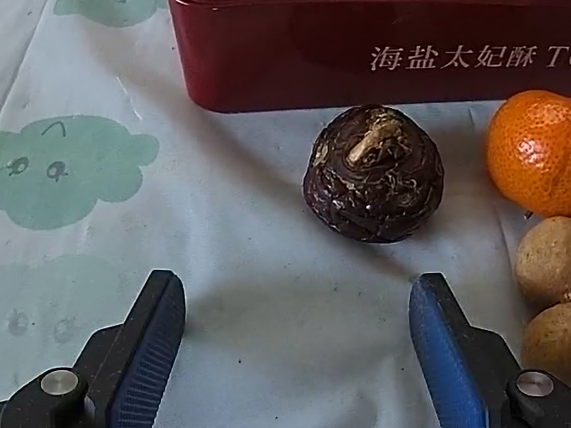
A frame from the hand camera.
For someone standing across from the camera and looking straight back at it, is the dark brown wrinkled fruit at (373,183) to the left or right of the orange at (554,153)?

right

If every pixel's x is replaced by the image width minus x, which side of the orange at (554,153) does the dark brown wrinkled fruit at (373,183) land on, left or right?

right

